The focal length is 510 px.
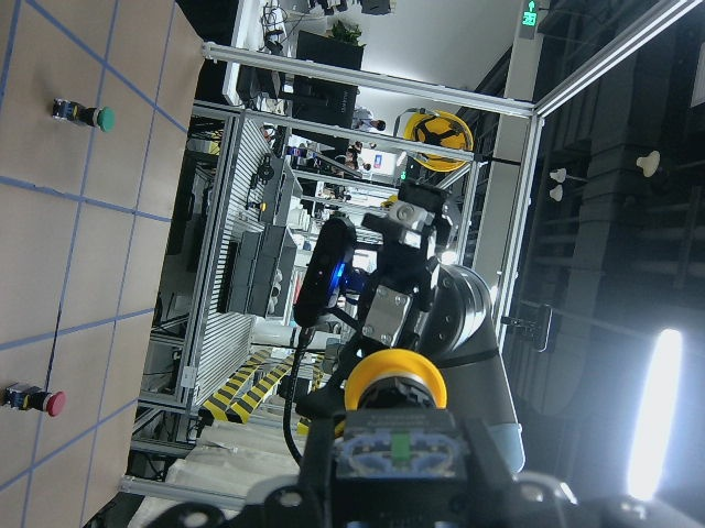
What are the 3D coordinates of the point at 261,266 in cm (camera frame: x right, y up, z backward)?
(-40.3, -0.3, -219.4)

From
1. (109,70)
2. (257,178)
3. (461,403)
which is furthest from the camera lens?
(257,178)

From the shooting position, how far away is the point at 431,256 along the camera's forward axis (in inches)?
10.56

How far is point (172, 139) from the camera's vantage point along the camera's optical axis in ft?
4.189

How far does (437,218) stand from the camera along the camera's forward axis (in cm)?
26.8

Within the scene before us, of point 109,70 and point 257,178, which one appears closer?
point 109,70

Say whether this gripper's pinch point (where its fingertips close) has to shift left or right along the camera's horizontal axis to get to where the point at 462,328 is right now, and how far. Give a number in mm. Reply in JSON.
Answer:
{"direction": "right", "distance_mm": 57}

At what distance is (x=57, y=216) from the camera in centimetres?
83.3

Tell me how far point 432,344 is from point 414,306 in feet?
0.187

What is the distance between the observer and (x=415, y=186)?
0.912 feet

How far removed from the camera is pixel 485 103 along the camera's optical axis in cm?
128.6

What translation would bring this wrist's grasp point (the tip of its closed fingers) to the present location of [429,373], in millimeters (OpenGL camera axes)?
(15, 17, -32)

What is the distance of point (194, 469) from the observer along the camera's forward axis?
7.146 ft

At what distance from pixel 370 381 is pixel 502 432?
0.289 metres

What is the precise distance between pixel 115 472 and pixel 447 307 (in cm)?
128.3

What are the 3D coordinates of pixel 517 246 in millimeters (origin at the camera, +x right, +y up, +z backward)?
(436, 52, -1379)

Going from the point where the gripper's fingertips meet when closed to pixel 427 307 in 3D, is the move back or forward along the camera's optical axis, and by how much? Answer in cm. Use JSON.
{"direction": "forward", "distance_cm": 12.5}

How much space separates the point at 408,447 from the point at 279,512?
4.1 cm

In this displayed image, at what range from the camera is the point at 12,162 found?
2.293ft

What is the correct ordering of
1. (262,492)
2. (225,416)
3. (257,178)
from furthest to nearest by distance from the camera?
(257,178) → (225,416) → (262,492)

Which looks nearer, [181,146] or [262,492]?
[262,492]

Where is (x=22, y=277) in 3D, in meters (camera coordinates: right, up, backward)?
(-0.503, -0.018, -0.770)

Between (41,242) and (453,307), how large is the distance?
0.734 meters

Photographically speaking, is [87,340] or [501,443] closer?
[501,443]

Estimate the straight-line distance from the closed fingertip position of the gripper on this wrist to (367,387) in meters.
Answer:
0.034

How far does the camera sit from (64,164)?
82.3 centimetres

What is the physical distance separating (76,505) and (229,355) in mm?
1362
